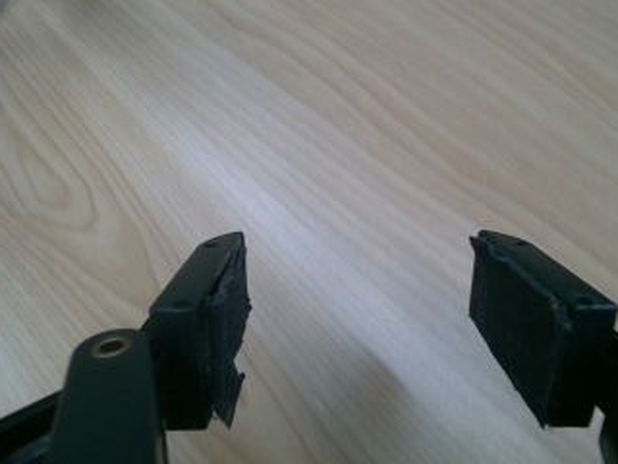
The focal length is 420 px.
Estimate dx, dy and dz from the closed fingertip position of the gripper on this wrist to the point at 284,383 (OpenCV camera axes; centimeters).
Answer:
(-2.0, 3.9, 1.5)

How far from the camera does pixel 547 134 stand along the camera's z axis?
0.638ft

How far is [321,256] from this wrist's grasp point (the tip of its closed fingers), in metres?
0.04

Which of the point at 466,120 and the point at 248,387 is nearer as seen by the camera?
the point at 248,387

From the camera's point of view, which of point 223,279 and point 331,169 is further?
point 331,169

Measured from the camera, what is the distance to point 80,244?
0.466 feet

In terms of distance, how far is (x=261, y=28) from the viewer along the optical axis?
211 millimetres

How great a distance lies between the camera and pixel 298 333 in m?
0.14

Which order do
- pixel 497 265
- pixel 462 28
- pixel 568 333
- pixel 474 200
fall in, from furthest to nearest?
pixel 462 28
pixel 474 200
pixel 497 265
pixel 568 333

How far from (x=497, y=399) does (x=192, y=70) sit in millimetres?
179

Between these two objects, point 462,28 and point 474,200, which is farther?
point 462,28

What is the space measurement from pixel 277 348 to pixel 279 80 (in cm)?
12.3

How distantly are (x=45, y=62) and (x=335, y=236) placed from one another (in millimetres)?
146

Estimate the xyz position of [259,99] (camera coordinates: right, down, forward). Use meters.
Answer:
(-0.021, -0.058, 0.185)

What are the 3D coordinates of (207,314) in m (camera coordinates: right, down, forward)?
(-0.017, 0.014, 0.071)

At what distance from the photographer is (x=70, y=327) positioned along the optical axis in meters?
0.13

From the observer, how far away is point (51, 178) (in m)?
0.15

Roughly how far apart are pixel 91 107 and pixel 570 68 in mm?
240

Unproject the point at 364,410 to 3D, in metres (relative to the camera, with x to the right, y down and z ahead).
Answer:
(0.017, 0.054, 0.125)

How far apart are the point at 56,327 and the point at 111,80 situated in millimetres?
108

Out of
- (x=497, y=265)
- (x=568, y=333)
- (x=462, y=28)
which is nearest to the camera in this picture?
(x=568, y=333)

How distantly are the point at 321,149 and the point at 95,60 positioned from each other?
108 mm

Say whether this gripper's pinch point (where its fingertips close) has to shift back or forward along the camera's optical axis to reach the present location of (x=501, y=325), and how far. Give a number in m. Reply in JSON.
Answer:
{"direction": "back", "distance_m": 0.028}

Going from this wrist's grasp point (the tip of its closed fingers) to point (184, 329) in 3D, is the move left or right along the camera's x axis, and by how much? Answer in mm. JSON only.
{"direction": "left", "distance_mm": 33}

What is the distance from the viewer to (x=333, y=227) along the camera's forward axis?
15.6cm

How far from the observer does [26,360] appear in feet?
0.40

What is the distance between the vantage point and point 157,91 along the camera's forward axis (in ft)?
0.59
